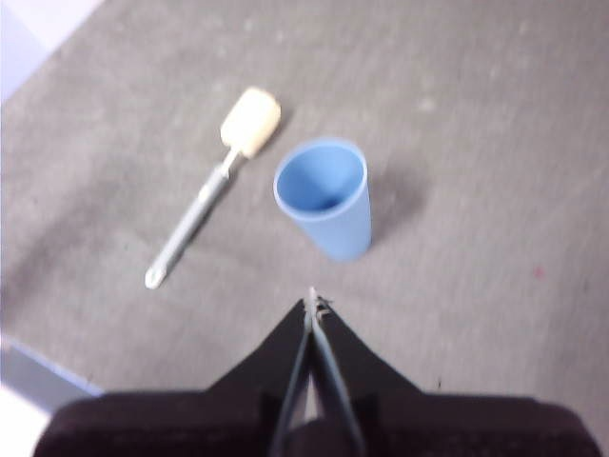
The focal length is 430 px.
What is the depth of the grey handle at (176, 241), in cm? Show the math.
Real span ≈ 16.5 cm
Edges: (147, 287), (225, 168)
Span in the image = √((225 − 147)² + (287 − 168)²) = 142 px
Depth = focal length × real span / span in the image = 430 × 16.5 / 142 = 50.0 cm
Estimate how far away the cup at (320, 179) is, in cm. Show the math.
Real span ≈ 10.8 cm
Edges: (317, 139), (326, 252)
Span in the image = √((326 − 317)² + (252 − 139)²) = 113 px
Depth = focal length × real span / span in the image = 430 × 10.8 / 113 = 41.1 cm
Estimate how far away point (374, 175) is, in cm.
48.1
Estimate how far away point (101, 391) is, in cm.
43.7
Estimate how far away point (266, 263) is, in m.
0.461
